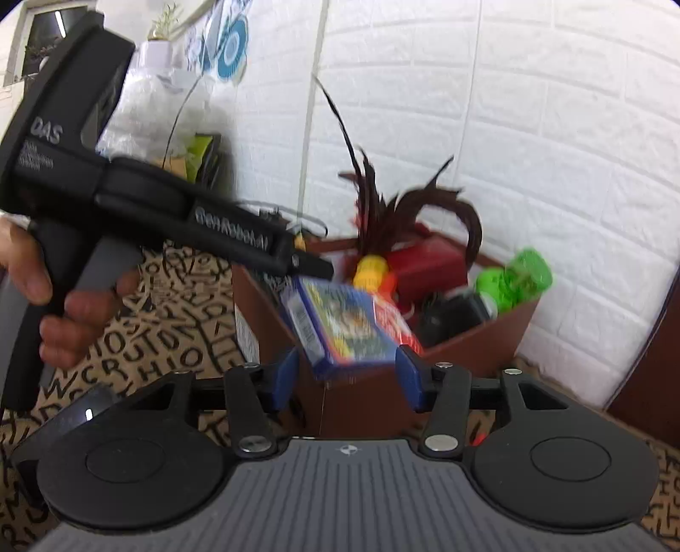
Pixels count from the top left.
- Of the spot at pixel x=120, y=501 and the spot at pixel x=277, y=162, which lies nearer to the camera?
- the spot at pixel x=120, y=501
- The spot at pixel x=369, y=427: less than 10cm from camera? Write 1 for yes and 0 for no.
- 0
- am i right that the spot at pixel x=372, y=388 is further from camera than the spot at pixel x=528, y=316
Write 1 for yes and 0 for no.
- 0
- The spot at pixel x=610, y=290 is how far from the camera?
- 28.0cm
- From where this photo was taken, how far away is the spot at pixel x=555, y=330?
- 34.4cm
